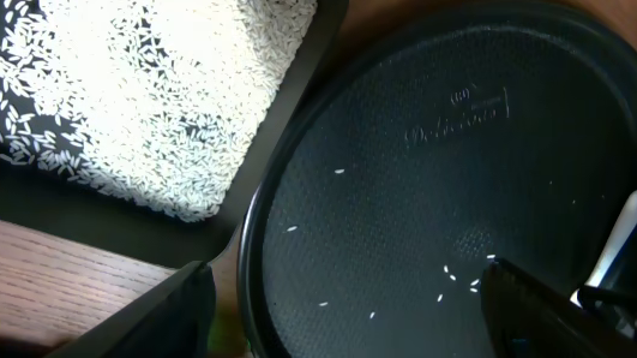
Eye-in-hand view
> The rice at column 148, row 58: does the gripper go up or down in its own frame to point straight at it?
It's up in the gripper's frame.
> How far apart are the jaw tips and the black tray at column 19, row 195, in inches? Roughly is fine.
It's 8 in.
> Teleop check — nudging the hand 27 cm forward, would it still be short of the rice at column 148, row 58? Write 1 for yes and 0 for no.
0
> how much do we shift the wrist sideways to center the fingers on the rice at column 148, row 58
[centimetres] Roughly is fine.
Around 11 cm left.
